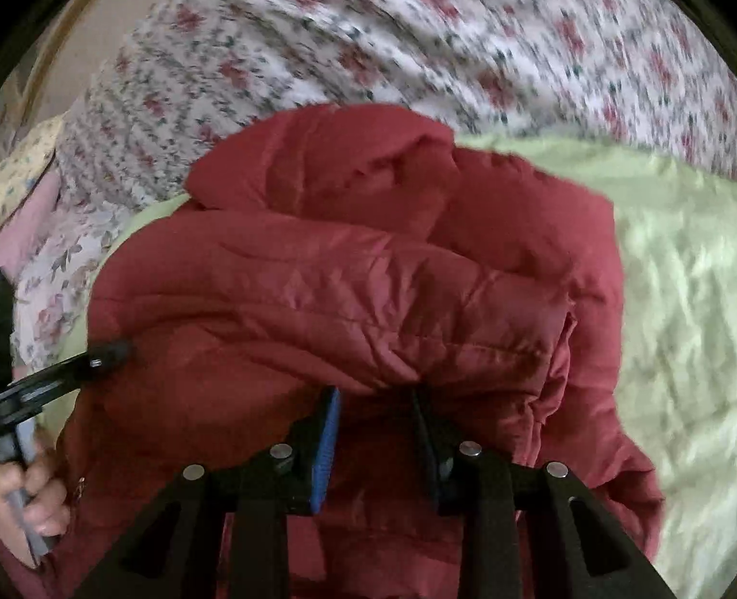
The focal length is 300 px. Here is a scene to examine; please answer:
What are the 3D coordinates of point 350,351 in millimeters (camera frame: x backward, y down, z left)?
(-112, 20, 7)

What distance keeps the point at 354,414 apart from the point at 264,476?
0.183 feet

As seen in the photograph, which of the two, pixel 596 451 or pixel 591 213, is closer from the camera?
pixel 596 451

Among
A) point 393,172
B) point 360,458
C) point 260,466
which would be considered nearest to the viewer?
point 260,466

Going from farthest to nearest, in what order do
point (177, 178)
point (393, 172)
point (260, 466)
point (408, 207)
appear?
point (177, 178)
point (393, 172)
point (408, 207)
point (260, 466)

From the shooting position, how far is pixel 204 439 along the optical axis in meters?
0.108

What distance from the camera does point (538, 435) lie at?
3.20 inches

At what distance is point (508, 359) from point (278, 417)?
9.2 cm

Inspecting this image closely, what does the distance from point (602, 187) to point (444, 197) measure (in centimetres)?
18.7

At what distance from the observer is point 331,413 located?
0.317 feet

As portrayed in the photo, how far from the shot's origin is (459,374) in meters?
0.100

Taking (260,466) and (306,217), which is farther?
(306,217)

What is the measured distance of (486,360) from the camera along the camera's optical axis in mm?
96

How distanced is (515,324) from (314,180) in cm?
17.0

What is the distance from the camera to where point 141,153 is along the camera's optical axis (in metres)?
0.331

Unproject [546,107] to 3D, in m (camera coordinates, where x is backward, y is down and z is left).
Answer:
(-0.225, -0.209, -0.188)

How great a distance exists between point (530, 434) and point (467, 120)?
0.309m

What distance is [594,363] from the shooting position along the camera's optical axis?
9.4cm

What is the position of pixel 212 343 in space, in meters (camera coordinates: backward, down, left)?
(-0.129, 0.020, 0.076)

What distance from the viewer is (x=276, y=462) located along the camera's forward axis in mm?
68

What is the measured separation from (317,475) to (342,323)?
58 millimetres

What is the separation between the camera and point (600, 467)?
0.075 meters

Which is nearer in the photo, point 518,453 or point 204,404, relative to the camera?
point 518,453
